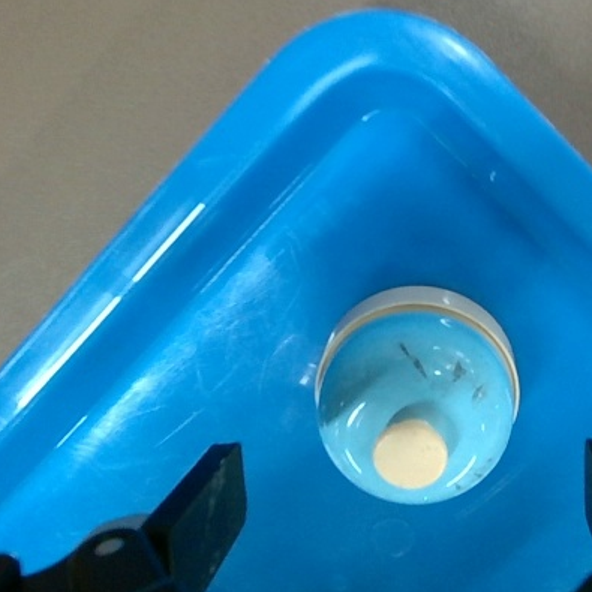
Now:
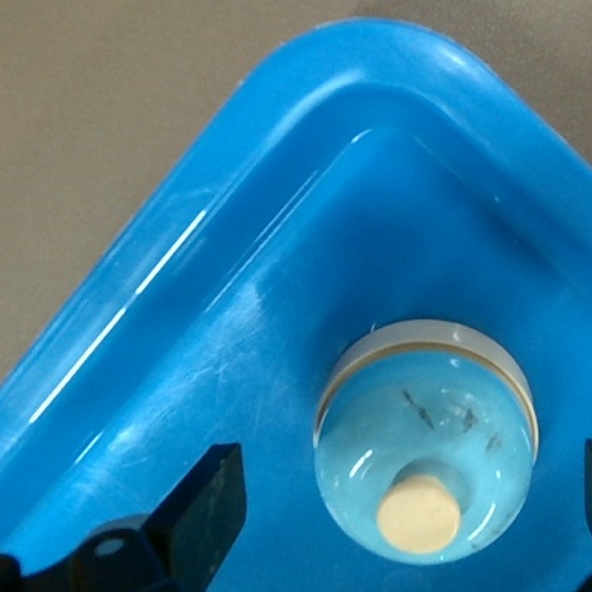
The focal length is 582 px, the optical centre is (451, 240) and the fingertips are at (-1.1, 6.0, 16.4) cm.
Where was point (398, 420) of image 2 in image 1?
[394, 370]
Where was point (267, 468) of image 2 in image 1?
[271, 420]
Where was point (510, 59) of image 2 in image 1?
[506, 51]
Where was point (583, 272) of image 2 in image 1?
[567, 248]
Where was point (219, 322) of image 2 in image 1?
[232, 283]
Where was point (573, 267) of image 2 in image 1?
[557, 244]
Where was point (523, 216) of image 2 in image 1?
[514, 194]
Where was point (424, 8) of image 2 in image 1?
[431, 3]
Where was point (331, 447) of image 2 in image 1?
[332, 395]
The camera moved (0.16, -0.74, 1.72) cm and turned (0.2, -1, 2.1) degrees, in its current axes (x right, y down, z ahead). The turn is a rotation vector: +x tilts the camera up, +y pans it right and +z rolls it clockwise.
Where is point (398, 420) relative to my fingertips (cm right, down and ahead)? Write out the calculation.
Match in image 1: (394, 370)
Lens distortion: small
With the camera's turn undone = (394, 370) rotated by (-0.2, 1, -2.1) degrees = (409, 374)
Disparity in y = 374 - 420 = -46 px
Pixels from centre = 374 - 240 = 134 px
Depth = (focal length * move down - pixels from centre * move ahead) / disparity = (582 * (-0.74) - 134 * 1.72) / (-46) = (-430.68 - 230.48) / (-46) = -661.16 / (-46) = 14.4 cm
Right of the camera = (x - centre x) * depth / focal length = (398 - 451) * 14.4 / 582 = -1.3 cm
Down from the camera = (y - centre y) * depth / focal length = (420 - 240) * 14.4 / 582 = 4.5 cm
From the fingertips = (right, down, depth) - fingertips = (-1.3, 4.5, 14.4) - (-1.1, 6.0, 16.4) = (-0.2, -1.5, -2.0) cm
Would the fingertips close on that exact spot? maybe
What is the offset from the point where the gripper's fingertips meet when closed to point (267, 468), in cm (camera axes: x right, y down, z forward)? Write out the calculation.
Match in image 1: (271, 420)
Lens distortion: small
With the camera's turn undone = (271, 420) rotated by (-0.2, 1, -2.1) degrees = (289, 428)
Disparity in y = 428 - 468 = -40 px
Pixels from centre = 428 - 240 = 188 px
Depth = (focal length * move down - pixels from centre * move ahead) / disparity = (582 * (-0.74) - 188 * 1.72) / (-40) = (-430.68 - 323.36) / (-40) = -754.04 / (-40) = 18.9 cm
Right of the camera = (x - centre x) * depth / focal length = (267 - 451) * 18.9 / 582 = -6.0 cm
Down from the camera = (y - centre y) * depth / focal length = (468 - 240) * 18.9 / 582 = 7.4 cm
From the fingertips = (right, down, depth) - fingertips = (-6.0, 7.4, 18.9) - (-1.1, 6.0, 16.4) = (-4.9, 1.4, 2.5) cm
Would the fingertips close on that exact spot? no
